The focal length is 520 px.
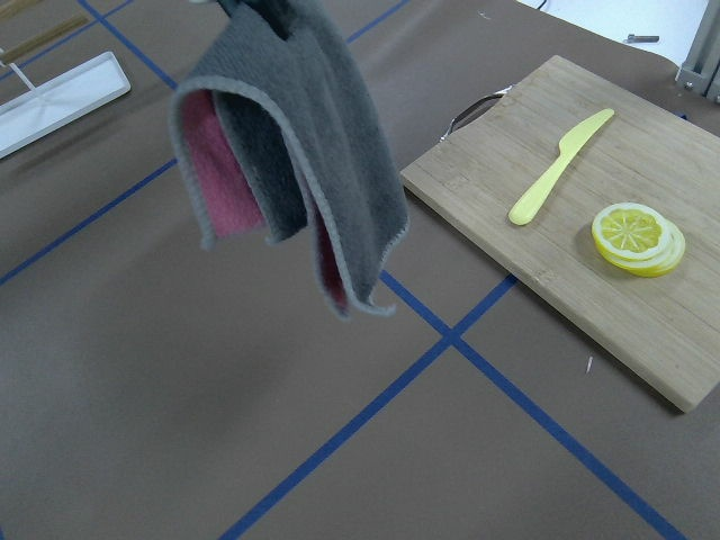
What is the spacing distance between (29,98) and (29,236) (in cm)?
28.0

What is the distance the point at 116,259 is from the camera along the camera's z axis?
1.869ft

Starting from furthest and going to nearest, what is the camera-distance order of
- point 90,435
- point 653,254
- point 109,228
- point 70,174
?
point 70,174, point 109,228, point 90,435, point 653,254

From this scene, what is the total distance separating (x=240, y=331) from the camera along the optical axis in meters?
0.49

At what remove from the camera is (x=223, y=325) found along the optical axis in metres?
0.50

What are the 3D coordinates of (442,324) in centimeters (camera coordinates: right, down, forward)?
(7.2, 5.0, 45.9)

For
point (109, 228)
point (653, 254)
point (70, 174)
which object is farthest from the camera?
point (70, 174)

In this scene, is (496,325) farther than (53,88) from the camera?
No

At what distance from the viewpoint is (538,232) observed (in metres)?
0.47

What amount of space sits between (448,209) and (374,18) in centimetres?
36.3

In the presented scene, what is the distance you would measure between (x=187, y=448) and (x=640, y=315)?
1.280 feet

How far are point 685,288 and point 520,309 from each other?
13.0 centimetres

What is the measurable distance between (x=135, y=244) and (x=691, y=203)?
55.6 centimetres

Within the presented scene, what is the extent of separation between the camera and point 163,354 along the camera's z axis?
49.5cm

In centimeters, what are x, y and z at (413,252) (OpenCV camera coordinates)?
(5.0, -1.5, 50.4)

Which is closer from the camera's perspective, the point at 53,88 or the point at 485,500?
the point at 485,500

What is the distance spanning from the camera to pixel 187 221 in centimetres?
58.1

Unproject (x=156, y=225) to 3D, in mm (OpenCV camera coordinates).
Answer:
(-230, -48, 586)

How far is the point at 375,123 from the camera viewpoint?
0.926ft

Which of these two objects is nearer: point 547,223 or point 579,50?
point 547,223

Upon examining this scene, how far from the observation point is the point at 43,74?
0.80 metres

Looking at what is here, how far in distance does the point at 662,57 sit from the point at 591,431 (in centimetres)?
43.6

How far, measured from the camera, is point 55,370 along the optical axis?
50.9 centimetres
